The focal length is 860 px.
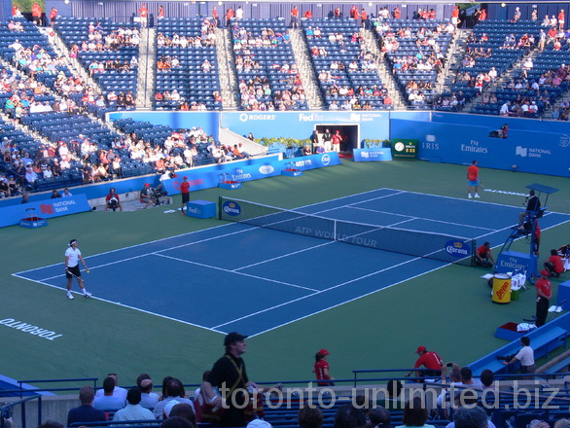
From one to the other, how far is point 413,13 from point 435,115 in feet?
37.4

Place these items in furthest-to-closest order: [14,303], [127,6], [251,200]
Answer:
[127,6] > [251,200] > [14,303]

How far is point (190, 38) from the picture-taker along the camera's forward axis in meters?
48.4

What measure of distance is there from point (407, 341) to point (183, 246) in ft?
33.5

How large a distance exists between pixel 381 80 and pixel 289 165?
11161 mm

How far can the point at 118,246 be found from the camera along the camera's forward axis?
27.1m

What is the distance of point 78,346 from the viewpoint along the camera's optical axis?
18691 mm

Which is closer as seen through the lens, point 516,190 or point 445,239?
point 445,239

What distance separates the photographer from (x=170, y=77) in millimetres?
45857

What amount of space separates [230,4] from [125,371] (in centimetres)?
3811

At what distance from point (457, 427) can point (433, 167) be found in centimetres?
3645

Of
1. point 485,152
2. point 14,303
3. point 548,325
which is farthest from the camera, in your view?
point 485,152

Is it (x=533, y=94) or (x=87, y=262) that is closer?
(x=87, y=262)

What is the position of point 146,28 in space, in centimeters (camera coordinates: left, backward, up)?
(798, -4942, 1066)

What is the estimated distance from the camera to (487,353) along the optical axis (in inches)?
715

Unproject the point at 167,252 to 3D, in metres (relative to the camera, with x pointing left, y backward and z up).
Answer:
(3.60, -26.40, -1.18)

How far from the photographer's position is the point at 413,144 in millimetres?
44067

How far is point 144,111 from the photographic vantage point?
41.9 metres

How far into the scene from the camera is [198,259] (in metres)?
25.6

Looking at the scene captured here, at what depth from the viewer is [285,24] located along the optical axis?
51112mm

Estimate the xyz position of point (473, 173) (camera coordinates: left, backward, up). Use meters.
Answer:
(-7.45, -33.94, 1.60)

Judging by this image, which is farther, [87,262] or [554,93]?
[554,93]

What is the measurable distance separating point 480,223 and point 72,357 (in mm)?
16951
